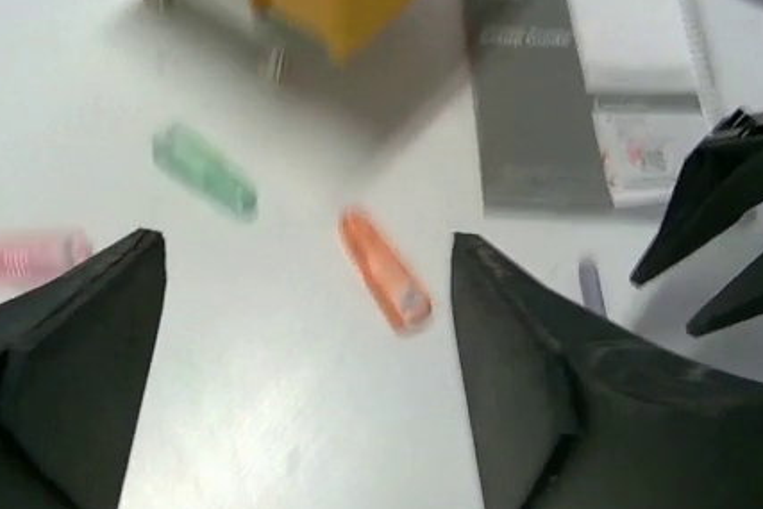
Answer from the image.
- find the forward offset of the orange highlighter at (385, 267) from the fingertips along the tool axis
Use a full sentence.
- The along-axis distance from the fingertips to the orange highlighter at (385, 267) works out to 14.9 cm.
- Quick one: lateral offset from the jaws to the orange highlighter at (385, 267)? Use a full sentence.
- The lateral offset of the orange highlighter at (385, 267) from the gripper fingertips is 3.9 cm to the right.
